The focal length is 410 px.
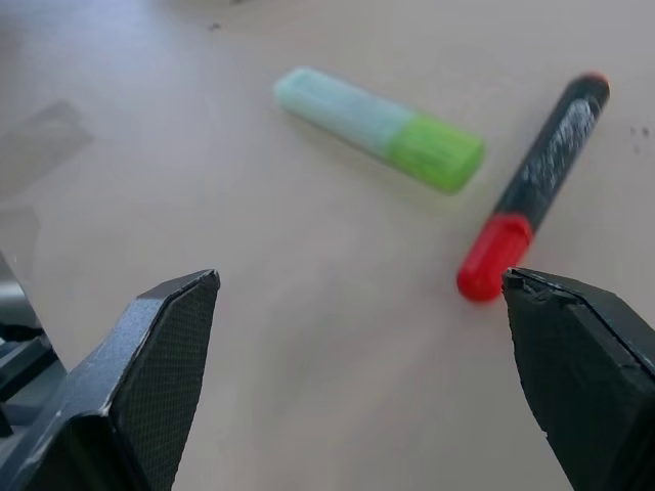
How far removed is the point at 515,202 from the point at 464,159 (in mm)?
28

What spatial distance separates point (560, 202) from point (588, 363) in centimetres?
12.7

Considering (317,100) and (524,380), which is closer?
(524,380)

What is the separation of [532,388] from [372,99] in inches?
5.99

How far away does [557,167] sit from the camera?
0.159m

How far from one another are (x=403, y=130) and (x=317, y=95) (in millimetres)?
56

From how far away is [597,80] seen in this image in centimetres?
18.1

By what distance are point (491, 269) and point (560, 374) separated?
0.069m

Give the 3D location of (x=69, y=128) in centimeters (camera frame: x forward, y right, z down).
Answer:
(25.3, -16.1, -7.5)

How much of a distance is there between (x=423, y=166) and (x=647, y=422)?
131 mm

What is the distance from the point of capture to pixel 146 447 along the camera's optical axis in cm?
6.2

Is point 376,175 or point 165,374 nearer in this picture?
point 165,374

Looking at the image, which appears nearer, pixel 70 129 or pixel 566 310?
pixel 566 310

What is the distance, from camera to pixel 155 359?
0.066 meters

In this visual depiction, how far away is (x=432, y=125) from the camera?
0.177 m

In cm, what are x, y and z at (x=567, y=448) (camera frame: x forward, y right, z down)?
(7.2, 4.4, 3.7)

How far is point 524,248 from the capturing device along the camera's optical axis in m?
0.145

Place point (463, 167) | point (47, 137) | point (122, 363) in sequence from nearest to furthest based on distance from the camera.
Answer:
point (122, 363)
point (463, 167)
point (47, 137)

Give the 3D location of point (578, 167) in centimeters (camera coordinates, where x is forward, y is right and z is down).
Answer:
(18.1, 11.7, -3.6)

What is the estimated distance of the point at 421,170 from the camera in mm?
174

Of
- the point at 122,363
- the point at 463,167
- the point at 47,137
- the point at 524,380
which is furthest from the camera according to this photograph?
the point at 47,137

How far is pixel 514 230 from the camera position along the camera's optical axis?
0.475 ft

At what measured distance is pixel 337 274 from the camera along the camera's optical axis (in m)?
0.162
